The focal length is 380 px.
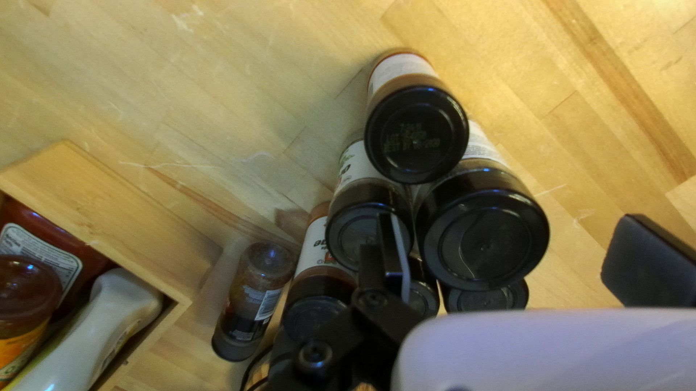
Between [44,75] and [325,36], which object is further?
[44,75]

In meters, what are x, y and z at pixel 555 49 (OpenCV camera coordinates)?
(0.131, -0.096, 0.239)

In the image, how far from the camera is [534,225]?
0.516 feet

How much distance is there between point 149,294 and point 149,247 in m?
0.036

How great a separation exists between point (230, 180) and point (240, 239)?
57 millimetres

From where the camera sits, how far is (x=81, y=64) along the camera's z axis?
0.849 feet

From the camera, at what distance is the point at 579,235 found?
0.999 feet

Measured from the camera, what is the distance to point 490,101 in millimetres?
256

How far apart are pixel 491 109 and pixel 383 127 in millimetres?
135

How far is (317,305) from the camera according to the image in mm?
212

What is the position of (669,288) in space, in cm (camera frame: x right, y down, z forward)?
(10.2, 2.7, 12.0)

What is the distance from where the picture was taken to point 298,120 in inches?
10.64

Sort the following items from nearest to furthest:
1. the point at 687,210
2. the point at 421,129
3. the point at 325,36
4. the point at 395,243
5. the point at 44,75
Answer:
the point at 395,243 → the point at 421,129 → the point at 325,36 → the point at 44,75 → the point at 687,210

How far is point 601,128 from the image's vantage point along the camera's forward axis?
0.262m

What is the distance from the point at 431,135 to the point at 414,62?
2.58 inches

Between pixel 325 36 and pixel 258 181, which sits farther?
pixel 258 181

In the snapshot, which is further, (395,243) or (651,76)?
(651,76)

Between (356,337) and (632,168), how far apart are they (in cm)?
27.6

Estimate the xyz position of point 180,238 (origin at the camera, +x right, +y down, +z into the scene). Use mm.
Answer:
(-133, 29, 305)

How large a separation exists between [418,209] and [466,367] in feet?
0.369

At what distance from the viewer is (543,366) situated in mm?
69

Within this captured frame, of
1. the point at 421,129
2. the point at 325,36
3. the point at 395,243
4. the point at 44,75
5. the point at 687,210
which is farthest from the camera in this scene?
the point at 687,210

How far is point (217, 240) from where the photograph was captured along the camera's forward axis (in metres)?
0.327
